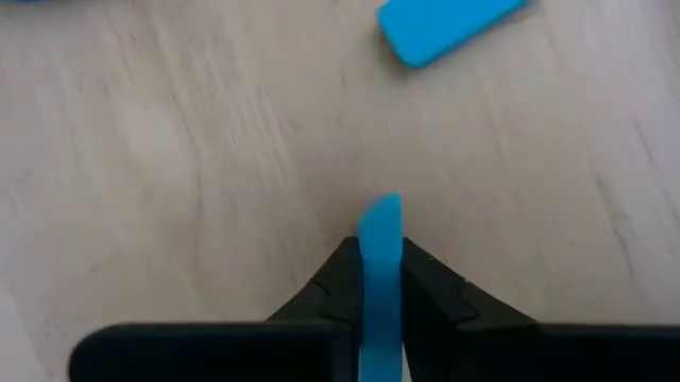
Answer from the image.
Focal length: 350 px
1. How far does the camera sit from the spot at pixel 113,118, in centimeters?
It's roughly 10.4 cm from the lens.
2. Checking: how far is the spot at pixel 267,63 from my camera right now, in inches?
I'd say 4.2 in.
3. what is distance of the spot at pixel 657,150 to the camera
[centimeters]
Depth: 11.3 cm.
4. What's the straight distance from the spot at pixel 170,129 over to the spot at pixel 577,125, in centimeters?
Looks like 12.9 cm.
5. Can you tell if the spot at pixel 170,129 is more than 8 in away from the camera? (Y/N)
N
